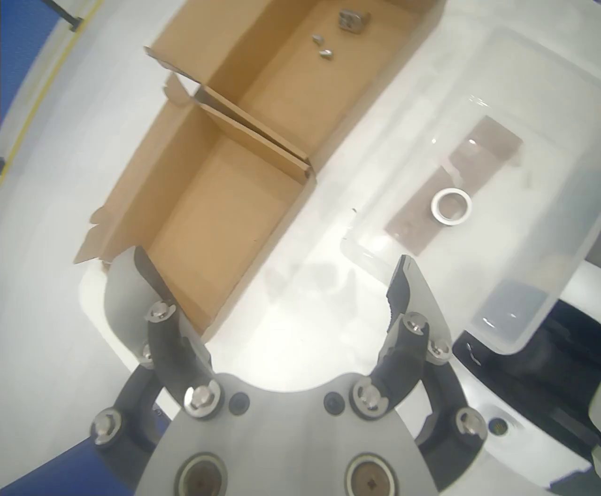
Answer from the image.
**Estimate depth: the spot at pixel (x=335, y=324). [cm]**
32.9 cm

**Which of these two is further from the camera: the metal bracket located at (x=355, y=20), the spot at pixel (x=68, y=346)?**
the spot at pixel (x=68, y=346)

**At what distance from the camera does the spot at pixel (x=275, y=163) appear, in cm?**
35.1 cm

**Please tell me the depth of the spot at pixel (x=449, y=54) as seen from the camera. [cm]**
31.4 cm

**Need depth of the spot at pixel (x=261, y=146) from the camera. [cm]**
32.1 cm

